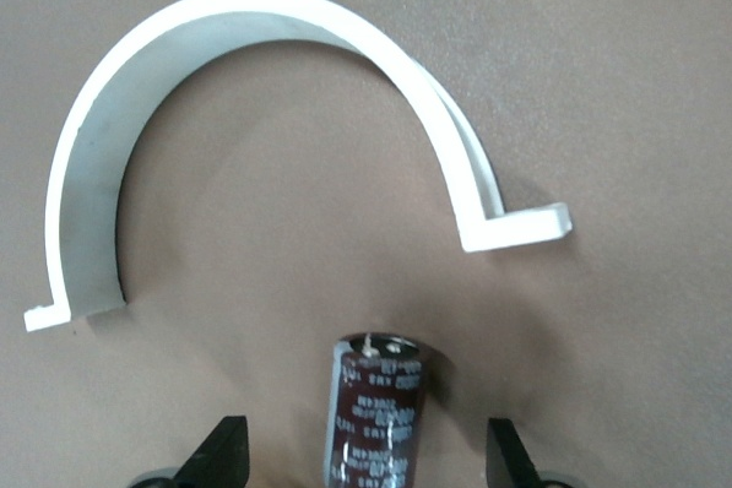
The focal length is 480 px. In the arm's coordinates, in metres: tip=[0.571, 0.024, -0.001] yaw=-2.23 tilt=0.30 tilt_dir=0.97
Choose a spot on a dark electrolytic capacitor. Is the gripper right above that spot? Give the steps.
Dark electrolytic capacitor: pixel (374, 419)
Spot straight below the gripper: (366, 449)
Gap right in the picture ≈ 0.011 m
Gap up in the picture ≈ 0.023 m
Picture right, in the arm's axes = (cos(yaw), sin(yaw)) = (cos(-2.23), sin(-2.23)) = (-0.612, -0.790)
Picture up, in the arm's axes = (-sin(yaw), cos(yaw)) = (0.790, -0.612)
Move = gap right × picture right + gap up × picture up = 0.011 × (-0.612, -0.790) + 0.023 × (0.790, -0.612) = (0.011, -0.023) m
Target = tip + move = (0.571, 0.024) + (0.011, -0.023) = (0.582, 0.001) m
Length of the move = √(0.011² + (-0.023)²) = 0.025 m
Lined up (within 0.02 m)? 0.025 ≥ 0.02, so no
